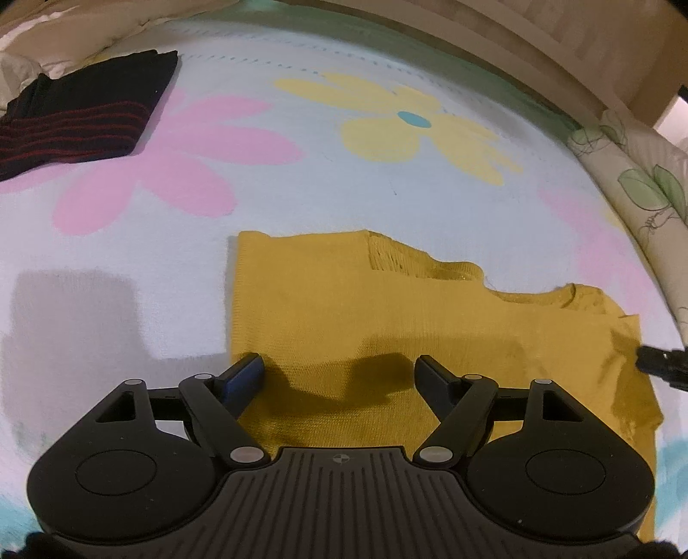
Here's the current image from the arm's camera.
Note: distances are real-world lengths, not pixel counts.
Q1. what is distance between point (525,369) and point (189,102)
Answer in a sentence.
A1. The direct distance between point (525,369) and point (189,102) works out to 37.9 cm.

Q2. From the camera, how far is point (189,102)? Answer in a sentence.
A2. Along the camera's viewing axis, point (189,102) is 26.1 cm out.

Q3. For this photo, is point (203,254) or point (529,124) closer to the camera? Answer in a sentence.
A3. Of point (203,254) and point (529,124), the shallower in depth is point (203,254).

